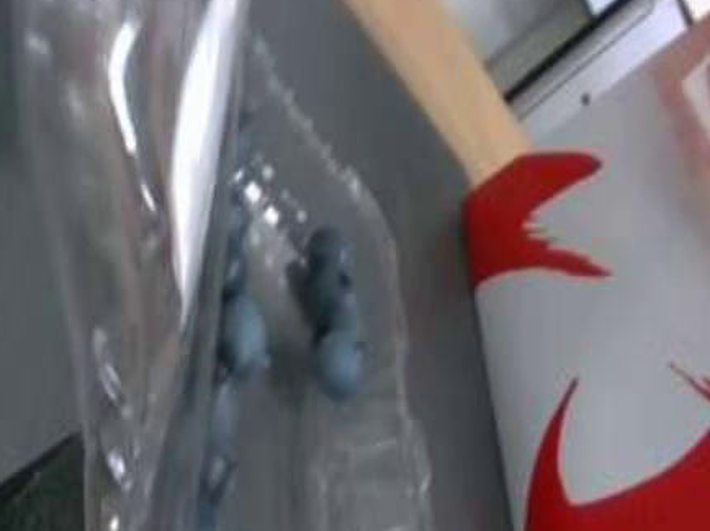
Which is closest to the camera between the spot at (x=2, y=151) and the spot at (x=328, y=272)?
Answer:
The spot at (x=2, y=151).
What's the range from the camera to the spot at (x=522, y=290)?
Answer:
46.8cm.
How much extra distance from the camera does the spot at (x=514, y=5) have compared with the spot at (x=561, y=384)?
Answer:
310.3cm.
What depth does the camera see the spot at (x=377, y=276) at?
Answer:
30.1cm.
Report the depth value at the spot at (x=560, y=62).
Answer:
338.2cm.
